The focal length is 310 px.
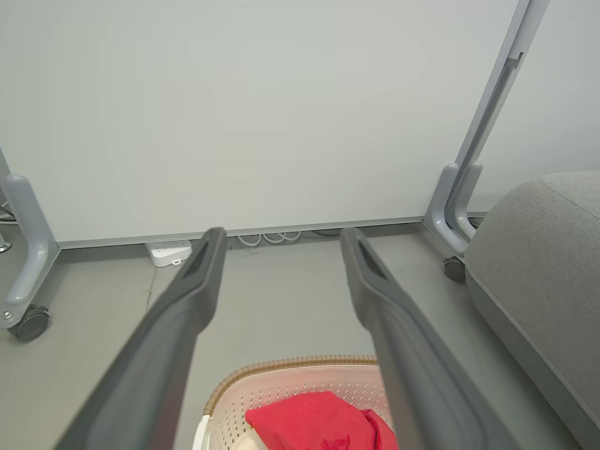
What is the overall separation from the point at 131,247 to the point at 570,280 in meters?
0.88

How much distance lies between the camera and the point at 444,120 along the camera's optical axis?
688 mm

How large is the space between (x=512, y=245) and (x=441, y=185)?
0.997ft

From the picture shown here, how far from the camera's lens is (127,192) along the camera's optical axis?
1.990ft

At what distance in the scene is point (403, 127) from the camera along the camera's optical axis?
0.67 m

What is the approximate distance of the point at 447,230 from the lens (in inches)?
32.38

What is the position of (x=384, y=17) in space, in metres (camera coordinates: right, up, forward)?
(0.151, 0.370, 0.528)

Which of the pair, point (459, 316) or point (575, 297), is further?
point (459, 316)

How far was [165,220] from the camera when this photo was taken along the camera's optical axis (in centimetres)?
66.8

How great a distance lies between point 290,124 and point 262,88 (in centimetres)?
9.0

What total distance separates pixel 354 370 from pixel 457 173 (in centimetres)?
60.1

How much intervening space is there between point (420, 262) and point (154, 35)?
0.77 meters

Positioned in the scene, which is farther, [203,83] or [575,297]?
[203,83]

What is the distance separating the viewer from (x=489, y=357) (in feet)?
2.01

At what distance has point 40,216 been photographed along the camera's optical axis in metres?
0.59

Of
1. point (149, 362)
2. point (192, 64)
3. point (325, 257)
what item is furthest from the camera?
point (325, 257)

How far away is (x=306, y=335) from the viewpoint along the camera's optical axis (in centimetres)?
61.3

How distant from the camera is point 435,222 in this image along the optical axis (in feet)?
2.79

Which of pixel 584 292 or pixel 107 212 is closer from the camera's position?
pixel 584 292

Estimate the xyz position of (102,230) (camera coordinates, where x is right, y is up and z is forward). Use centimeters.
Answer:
(-42.9, -1.2, 64.5)

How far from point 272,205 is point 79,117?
40.6 centimetres

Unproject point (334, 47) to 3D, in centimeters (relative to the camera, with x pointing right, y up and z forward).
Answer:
(6.1, 32.0, 53.7)

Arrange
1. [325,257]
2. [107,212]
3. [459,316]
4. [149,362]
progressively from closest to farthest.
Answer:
[149,362] → [107,212] → [459,316] → [325,257]
